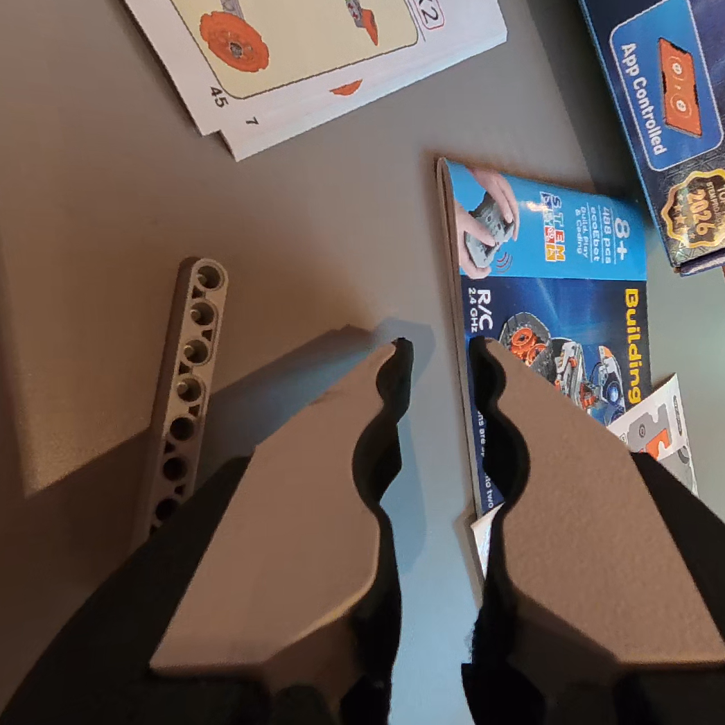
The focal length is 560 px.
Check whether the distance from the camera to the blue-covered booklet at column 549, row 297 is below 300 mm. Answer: Yes.
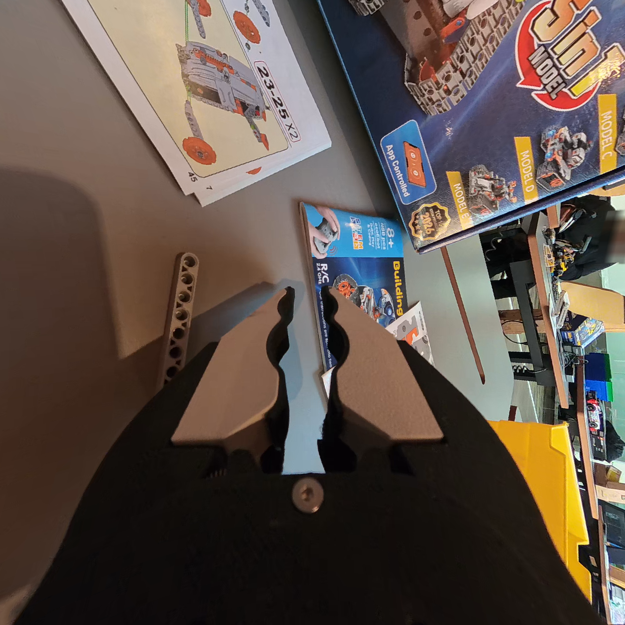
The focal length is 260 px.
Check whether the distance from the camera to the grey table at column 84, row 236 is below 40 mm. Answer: No.
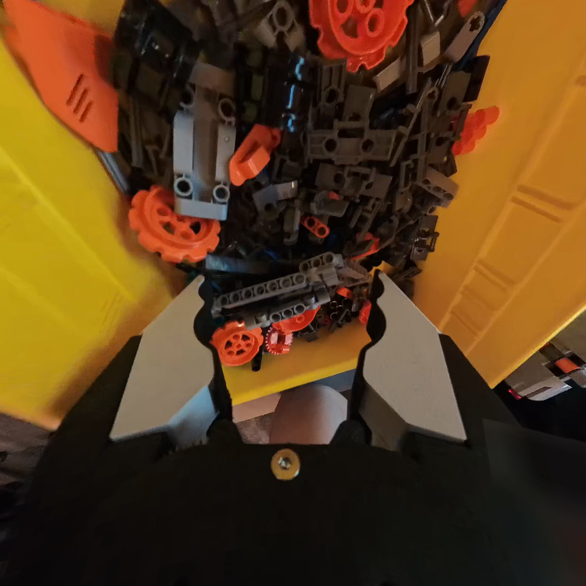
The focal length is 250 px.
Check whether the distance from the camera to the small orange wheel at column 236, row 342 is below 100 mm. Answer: No.
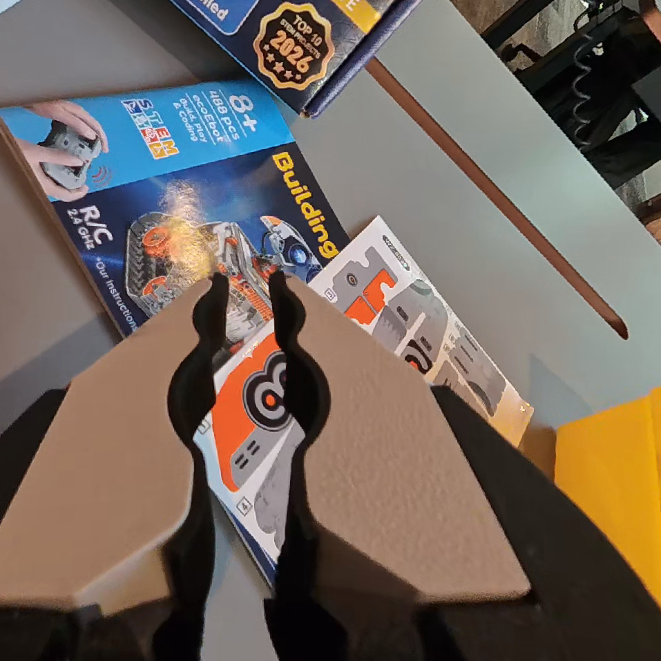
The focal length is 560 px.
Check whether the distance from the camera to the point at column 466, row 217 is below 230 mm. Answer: No.
